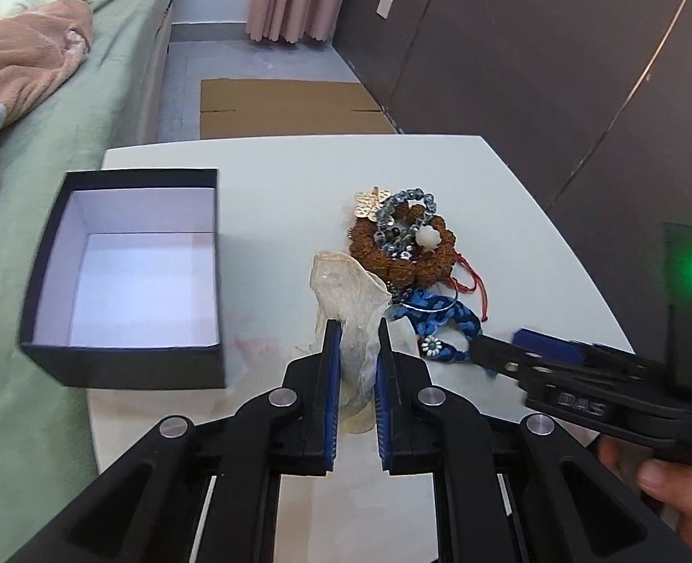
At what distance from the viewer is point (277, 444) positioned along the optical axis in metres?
0.068

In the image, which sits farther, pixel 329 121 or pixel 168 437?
pixel 329 121

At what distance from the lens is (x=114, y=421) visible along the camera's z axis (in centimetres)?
15.5

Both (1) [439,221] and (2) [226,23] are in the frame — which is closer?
(1) [439,221]

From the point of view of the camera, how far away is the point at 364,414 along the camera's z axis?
0.131 meters

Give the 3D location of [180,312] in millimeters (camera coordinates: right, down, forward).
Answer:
(-102, 21, 202)

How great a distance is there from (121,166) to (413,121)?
1.045 metres

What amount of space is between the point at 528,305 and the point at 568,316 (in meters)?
0.049

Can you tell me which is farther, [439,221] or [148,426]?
[439,221]

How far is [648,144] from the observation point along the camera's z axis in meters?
0.437

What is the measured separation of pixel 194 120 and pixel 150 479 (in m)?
1.167

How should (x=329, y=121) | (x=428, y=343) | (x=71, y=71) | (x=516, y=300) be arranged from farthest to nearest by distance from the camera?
(x=329, y=121), (x=71, y=71), (x=516, y=300), (x=428, y=343)

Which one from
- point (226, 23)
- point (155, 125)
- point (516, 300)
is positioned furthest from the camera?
point (226, 23)

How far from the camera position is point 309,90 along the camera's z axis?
4.007 feet

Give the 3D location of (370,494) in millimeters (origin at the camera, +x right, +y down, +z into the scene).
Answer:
(13, 121, 173)

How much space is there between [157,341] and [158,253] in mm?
65

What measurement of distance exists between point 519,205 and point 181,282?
1.120ft

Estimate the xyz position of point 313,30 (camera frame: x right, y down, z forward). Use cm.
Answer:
(-16.6, -119.3, 138.5)

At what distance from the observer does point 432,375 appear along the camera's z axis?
0.737ft

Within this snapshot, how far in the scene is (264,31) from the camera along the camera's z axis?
1286 mm

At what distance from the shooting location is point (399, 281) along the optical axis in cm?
23.5

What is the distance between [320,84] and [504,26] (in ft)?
2.684

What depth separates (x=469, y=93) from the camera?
0.839 metres
